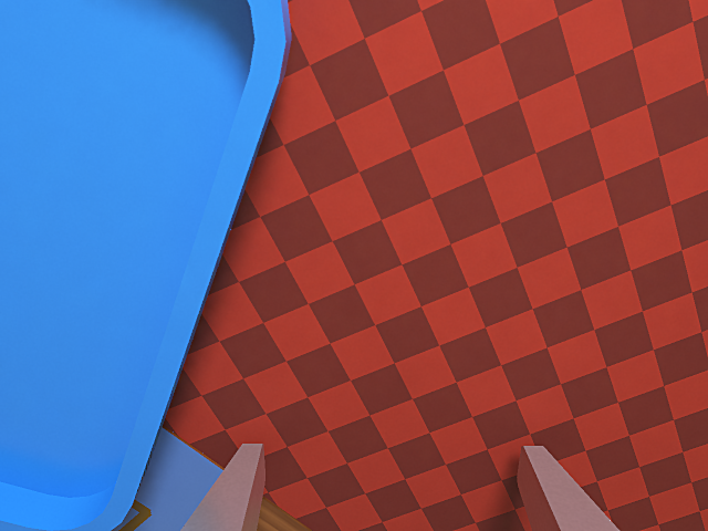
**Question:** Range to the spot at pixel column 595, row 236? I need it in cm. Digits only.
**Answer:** 12.7

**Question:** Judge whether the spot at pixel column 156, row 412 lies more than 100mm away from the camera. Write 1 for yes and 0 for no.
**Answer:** 1

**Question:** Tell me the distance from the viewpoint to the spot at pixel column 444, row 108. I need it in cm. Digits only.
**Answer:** 11.6

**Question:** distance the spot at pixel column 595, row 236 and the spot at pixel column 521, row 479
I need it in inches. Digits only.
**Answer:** 2.5

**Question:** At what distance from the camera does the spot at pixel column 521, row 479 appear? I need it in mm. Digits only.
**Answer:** 144

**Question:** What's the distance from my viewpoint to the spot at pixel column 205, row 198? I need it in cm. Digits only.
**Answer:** 11.8

